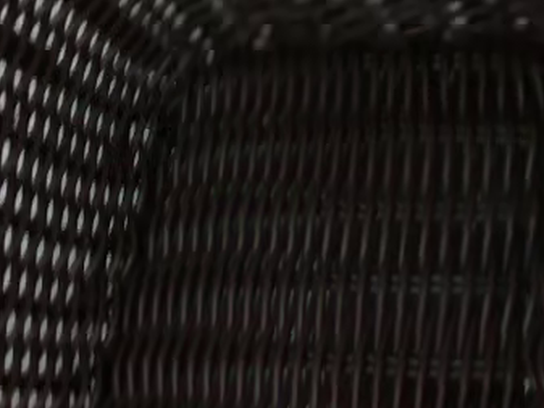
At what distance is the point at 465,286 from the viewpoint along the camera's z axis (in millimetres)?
274

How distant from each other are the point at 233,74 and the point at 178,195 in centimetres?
4.5

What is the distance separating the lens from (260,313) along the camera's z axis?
0.977ft

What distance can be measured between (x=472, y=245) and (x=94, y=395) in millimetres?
126

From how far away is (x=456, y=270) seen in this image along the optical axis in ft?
0.909

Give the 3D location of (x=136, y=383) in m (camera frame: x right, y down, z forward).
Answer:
(-0.042, 0.055, 0.310)

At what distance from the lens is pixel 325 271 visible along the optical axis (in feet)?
0.961

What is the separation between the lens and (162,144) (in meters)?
0.332

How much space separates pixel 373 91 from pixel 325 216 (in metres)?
0.044

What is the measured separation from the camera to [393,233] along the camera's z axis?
0.288 metres

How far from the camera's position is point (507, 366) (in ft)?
0.864

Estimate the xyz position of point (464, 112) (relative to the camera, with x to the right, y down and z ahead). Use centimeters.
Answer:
(5.8, -2.8, 29.3)

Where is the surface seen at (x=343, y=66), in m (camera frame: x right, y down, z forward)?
(0.023, -0.045, 0.315)

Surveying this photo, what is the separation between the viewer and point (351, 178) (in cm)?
30.0

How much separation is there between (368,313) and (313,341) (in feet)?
0.060

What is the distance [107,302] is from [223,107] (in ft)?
0.242

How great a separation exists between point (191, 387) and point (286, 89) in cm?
10.0

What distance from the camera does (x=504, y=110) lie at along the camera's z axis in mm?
288
